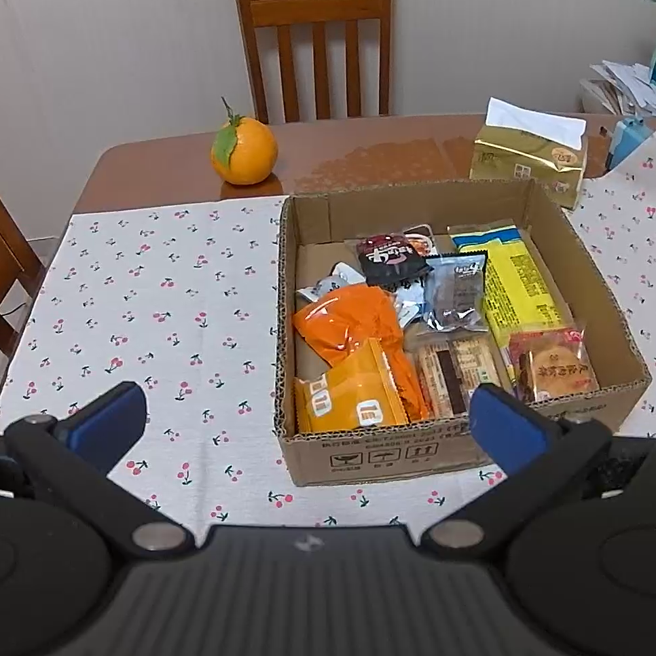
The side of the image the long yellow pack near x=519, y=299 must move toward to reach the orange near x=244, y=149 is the left.
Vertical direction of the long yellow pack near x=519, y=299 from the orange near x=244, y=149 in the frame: down
